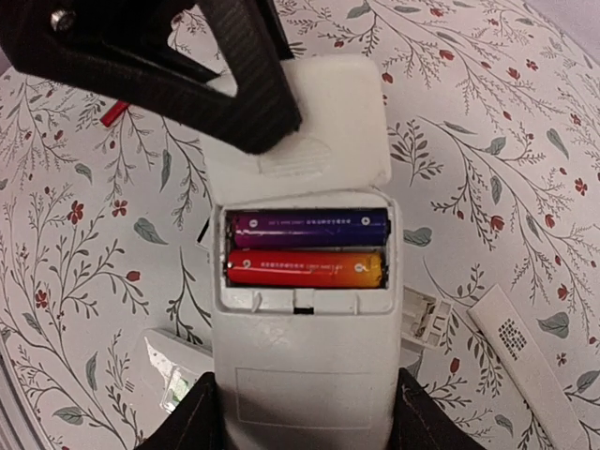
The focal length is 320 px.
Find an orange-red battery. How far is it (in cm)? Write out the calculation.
Pixel: (257, 267)
Edge pixels: (227, 268), (382, 270)
Apparent size = sqrt((382 - 227)**2 + (270 - 268)**2) = 155 px
Actual size ~ 4.2 cm
Depth = focal length * actual size / apparent size = 320 * 4.2 / 155 = 8.7 cm
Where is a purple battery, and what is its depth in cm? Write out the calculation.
Pixel: (296, 229)
Edge pixels: (231, 230), (388, 226)
Apparent size = sqrt((388 - 231)**2 + (230 - 226)**2) = 157 px
Actual size ~ 4.3 cm
Depth = focal length * actual size / apparent size = 320 * 4.3 / 157 = 8.8 cm
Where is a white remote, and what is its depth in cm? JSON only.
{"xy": [494, 314], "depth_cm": 17.3}
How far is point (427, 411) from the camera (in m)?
0.066
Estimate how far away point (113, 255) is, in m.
0.201
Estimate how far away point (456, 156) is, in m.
0.215
